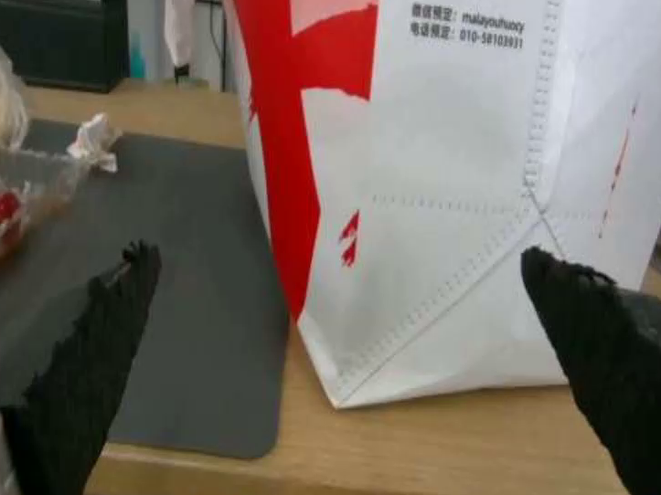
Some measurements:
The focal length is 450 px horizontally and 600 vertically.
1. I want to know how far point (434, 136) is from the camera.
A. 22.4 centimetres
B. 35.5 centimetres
A
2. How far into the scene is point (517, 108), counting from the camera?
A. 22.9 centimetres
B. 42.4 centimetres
A
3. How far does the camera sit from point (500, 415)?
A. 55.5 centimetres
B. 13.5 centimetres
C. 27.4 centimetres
C
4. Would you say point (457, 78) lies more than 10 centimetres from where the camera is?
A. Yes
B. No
A
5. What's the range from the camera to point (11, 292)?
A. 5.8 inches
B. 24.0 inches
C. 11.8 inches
C
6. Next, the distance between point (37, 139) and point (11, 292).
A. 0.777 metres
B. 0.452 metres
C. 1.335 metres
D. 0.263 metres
D
